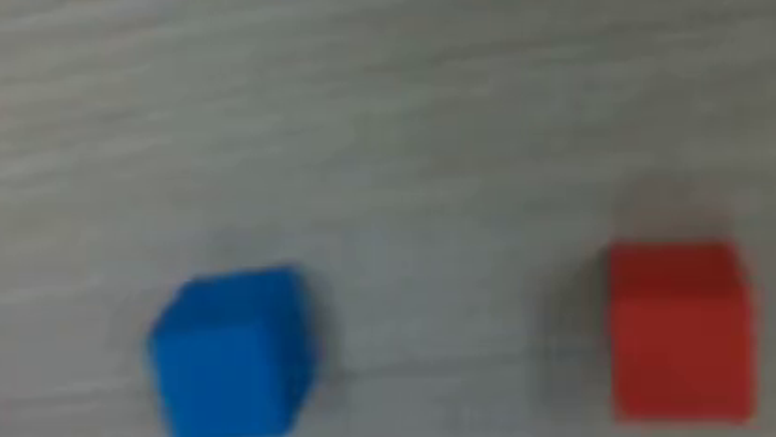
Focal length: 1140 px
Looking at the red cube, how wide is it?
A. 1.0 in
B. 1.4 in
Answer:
A
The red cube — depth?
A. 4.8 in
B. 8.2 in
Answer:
B
